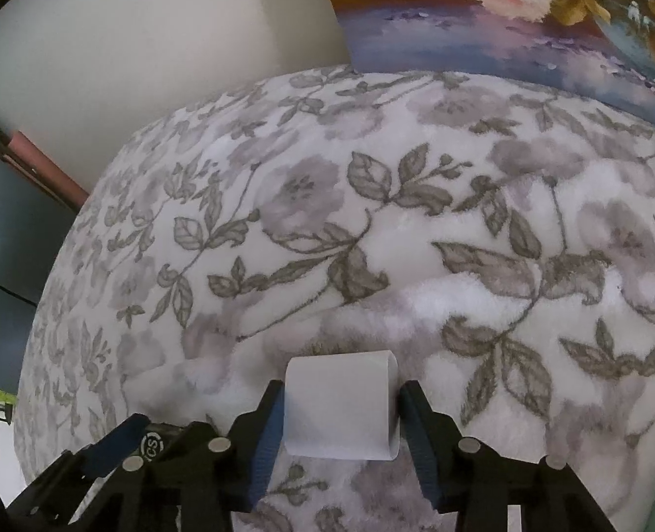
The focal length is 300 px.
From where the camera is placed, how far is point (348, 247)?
161 mm

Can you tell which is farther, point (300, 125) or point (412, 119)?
point (300, 125)

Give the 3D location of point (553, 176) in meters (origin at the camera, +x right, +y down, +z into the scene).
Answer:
(0.130, -0.058, 0.136)

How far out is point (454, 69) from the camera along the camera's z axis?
0.692ft

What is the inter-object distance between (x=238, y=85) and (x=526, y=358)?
0.442 metres

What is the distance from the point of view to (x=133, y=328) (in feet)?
0.656

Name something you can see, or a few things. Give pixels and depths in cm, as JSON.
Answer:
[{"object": "white rounded block", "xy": [341, 404], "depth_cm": 10.0}]

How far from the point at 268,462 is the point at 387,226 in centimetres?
12.5

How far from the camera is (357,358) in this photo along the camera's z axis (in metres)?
0.108

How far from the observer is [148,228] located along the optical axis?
0.848ft

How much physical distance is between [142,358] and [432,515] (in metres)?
0.205

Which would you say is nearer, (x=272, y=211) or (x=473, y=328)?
(x=473, y=328)

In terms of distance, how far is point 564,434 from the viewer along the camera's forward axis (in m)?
0.081

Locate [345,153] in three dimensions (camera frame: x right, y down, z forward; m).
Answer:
(0.012, -0.078, 0.199)

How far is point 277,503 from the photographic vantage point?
4.29 inches

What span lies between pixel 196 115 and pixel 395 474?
45.0cm

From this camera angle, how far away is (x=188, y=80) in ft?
1.307
